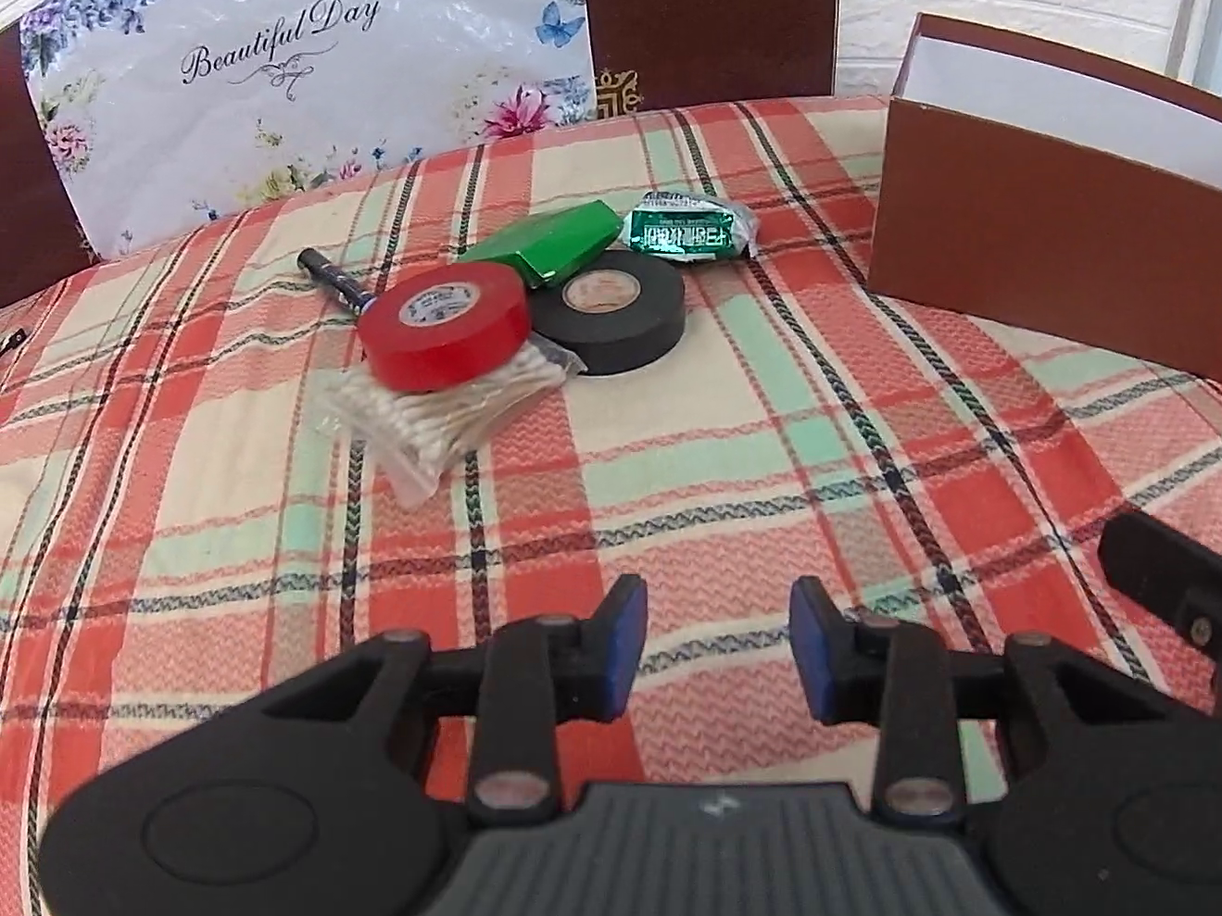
Q1. In this image, which is closer: the dark pen at (333, 276) or the open brown box at (1114, 256)? Tell me briefly.
A1. The open brown box is nearer the lens.

Q2. I'd like to know which is nearer the camera: the flowered plastic bag at (299, 56) or the green box at (540, 246). Tell me briefly.
A2. The green box is closer.

Q3. is the green foil packet at (690, 228) over 8.3 centimeters wide
True or false?
A3. False.

Q4. Which sits further from the lens, the red tape roll at (445, 330) or the black tape roll at (607, 311)? Tell me briefly.
A4. Probably the black tape roll.

Q5. I'm curious how long the green foil packet at (690, 228) is. Tell me briefly.
A5. That's around 6.5 centimeters.

